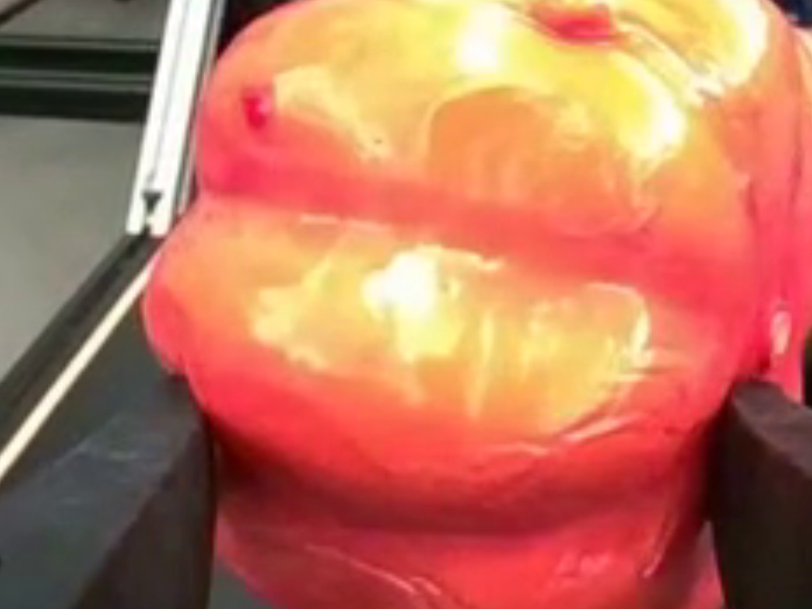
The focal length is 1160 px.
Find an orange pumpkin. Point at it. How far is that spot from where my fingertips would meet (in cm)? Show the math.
Where the fingertips would meet: at (492, 450), depth ≈ 10.9 cm
Orange pumpkin: at (491, 267), depth ≈ 9.5 cm
Ahead = object depth - fingertip depth = 9.5 - 10.9 = -1.4 cm
Right of the fingertips ≈ -0.1 cm
Down from the fingertips ≈ -1.7 cm
Distance = √(ahead² + right² + down²) = √((-1.4)² + (-0.1)² + (-1.7)²) = 2.2 cm
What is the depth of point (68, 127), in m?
0.63
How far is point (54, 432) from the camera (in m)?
0.39
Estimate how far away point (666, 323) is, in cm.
9.6
